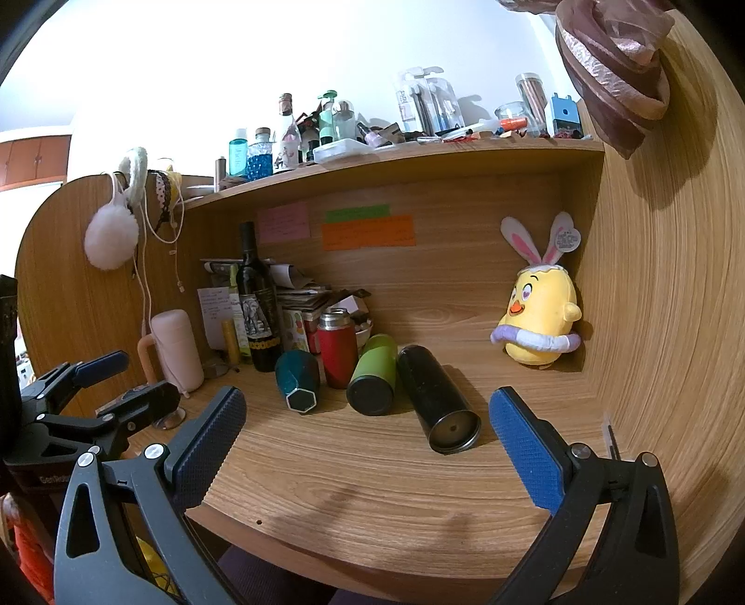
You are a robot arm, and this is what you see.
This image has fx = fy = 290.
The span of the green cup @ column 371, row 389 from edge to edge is 6 centimetres.
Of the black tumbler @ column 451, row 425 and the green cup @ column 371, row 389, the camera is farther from the green cup.
